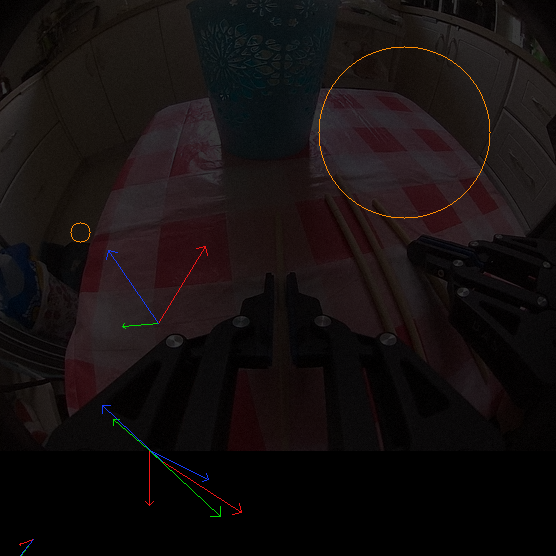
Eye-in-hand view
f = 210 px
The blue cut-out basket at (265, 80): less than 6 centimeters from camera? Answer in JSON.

{"value": false}

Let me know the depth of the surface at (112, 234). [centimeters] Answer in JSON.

{"value_cm": 14.7}

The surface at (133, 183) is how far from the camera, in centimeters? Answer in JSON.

{"value_cm": 18.4}

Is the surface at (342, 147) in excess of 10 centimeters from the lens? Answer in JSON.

{"value": true}

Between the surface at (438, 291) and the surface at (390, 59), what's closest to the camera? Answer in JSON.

{"value": "surface at (438, 291)"}

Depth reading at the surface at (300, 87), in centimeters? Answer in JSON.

{"value_cm": 14.2}

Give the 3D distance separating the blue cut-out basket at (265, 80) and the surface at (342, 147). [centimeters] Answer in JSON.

{"value_cm": 11.9}

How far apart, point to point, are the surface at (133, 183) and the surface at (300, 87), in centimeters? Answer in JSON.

{"value_cm": 18.4}

